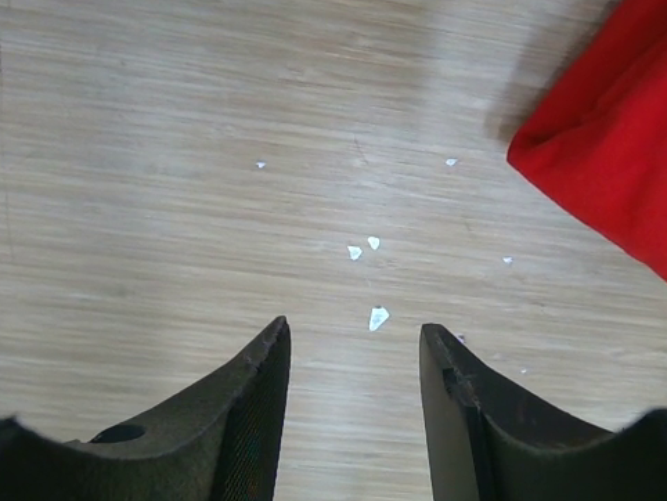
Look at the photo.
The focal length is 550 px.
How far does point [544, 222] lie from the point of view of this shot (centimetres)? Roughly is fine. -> 25 centimetres or so.
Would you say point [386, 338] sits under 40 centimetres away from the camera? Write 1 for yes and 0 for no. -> 1
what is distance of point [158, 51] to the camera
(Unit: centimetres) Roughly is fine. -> Roughly 21 centimetres.
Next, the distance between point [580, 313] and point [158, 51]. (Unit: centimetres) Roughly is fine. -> Roughly 23 centimetres.
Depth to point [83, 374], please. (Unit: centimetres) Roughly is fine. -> Looks like 30 centimetres.
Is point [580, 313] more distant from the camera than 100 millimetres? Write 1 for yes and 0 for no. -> 1
